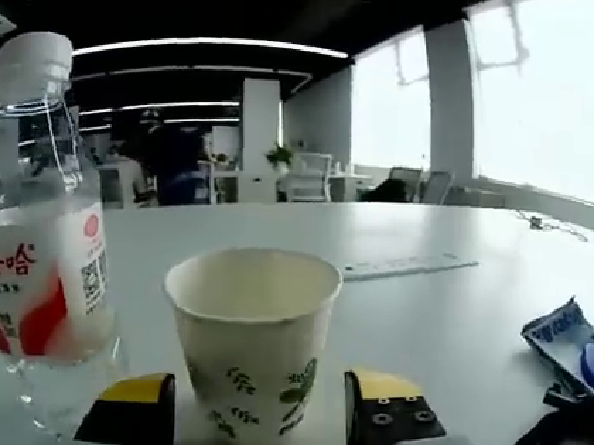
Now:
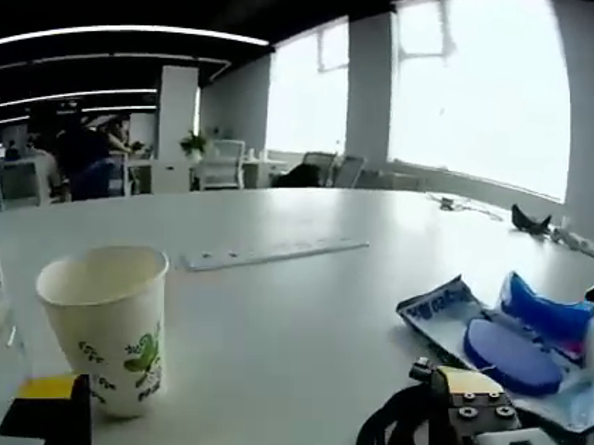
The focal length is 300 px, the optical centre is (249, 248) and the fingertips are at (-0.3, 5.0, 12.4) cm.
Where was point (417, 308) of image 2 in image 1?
[541, 331]
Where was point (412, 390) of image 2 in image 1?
[555, 416]
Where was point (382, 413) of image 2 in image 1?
[529, 442]
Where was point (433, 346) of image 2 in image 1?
[559, 371]
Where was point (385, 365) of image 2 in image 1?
[510, 390]
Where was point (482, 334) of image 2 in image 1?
out of view
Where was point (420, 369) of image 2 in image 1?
[557, 395]
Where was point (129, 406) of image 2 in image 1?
[265, 441]
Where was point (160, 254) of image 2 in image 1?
[328, 264]
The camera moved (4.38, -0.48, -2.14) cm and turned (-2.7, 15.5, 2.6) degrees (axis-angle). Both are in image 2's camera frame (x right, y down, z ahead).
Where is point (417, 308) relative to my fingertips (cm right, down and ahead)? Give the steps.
Same point in image 1: (541, 331)
Lens distortion: too large to triangulate
Estimated depth ≈ 23.8 cm
Right of the camera ≈ 15.3 cm
Down from the camera ≈ 5.5 cm
Offset = (right, down, depth) − fingertips = (15.3, 5.5, 23.8) − (-0.3, 5.0, 12.4) = (15.6, 0.5, 11.4) cm
Would the fingertips close on that exact spot? no
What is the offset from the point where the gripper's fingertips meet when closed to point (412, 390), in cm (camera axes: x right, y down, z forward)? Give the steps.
Same point in image 1: (555, 416)
Lens distortion: too large to triangulate
Estimated depth ≈ 14.2 cm
Right of the camera ≈ 9.5 cm
Down from the camera ≈ 8.3 cm
Offset = (right, down, depth) − fingertips = (9.5, 8.3, 14.2) − (-0.3, 5.0, 12.4) = (9.8, 3.3, 1.8) cm
Would the fingertips close on that exact spot? no
